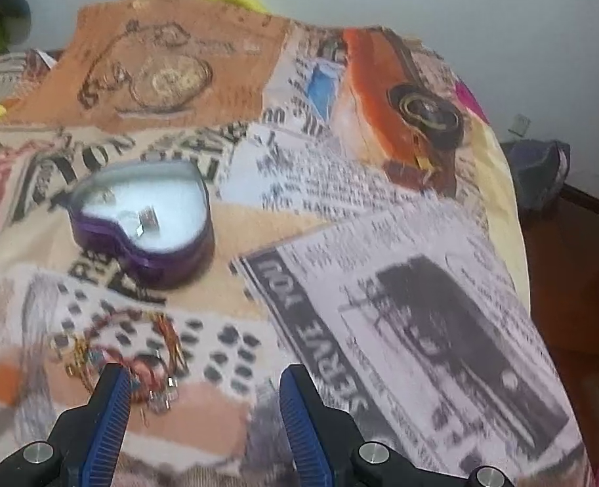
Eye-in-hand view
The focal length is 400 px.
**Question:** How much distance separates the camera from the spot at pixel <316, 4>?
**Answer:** 1.295m.

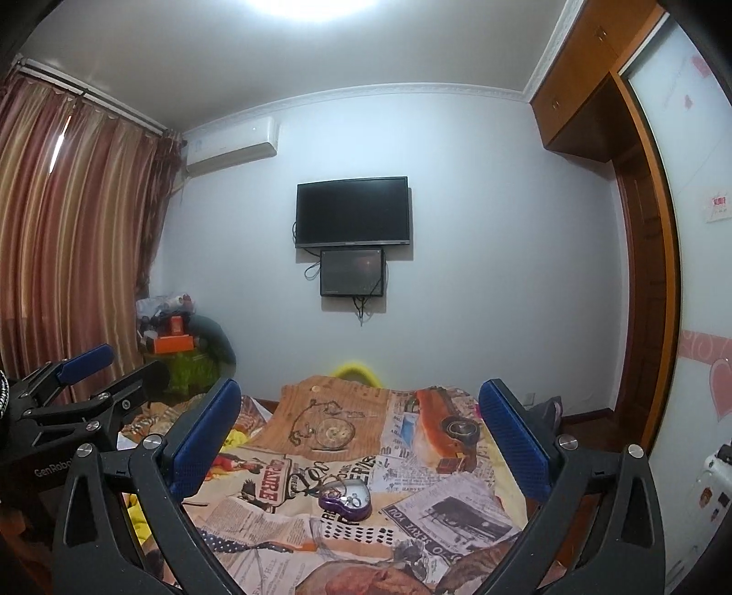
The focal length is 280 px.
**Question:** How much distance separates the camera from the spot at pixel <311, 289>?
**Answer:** 1.839m.

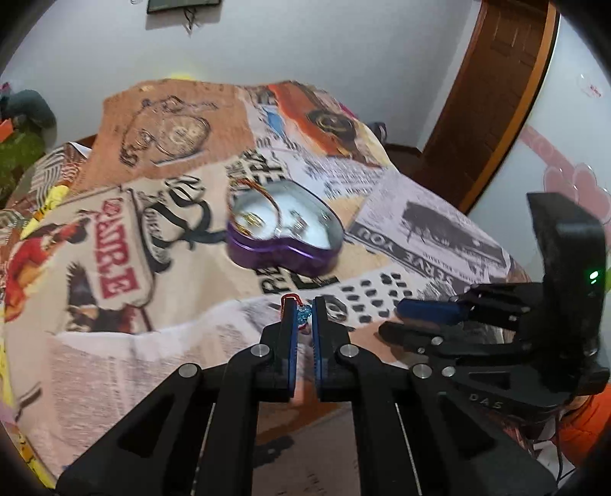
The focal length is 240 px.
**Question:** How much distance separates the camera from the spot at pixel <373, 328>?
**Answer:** 0.173m.

